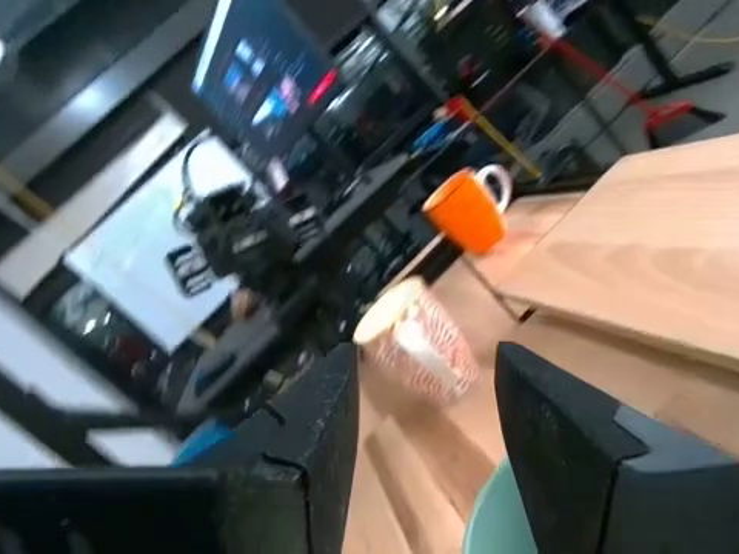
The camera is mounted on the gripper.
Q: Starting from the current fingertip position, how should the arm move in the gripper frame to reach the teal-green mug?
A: right 3.9 centimetres / down 13.1 centimetres / forward 7.6 centimetres
